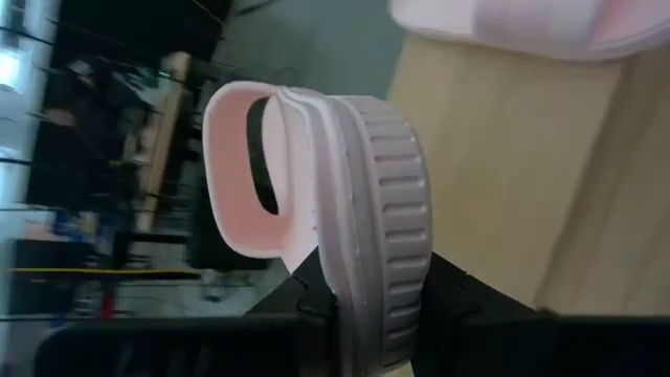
Estimate how far from the lens the strap at [229, 178] is. 0.18 m
Which is nearest the camera out of point [160, 82] and point [272, 69]? Point [160, 82]
What is the depth value of point [548, 230]? 0.21 m
Please tell me the depth of point [71, 93] as seen from the camera. 2.93 m
how far is the strap at [229, 178] from point [286, 322] in real life 0.15 m
Distance of point [286, 322] from camera < 0.02 m? (Y/N) N
how far away is point [36, 204] from the camera in this shot 2.73 m
Tell me the distance between the camera and point [201, 226]. 2.26 m
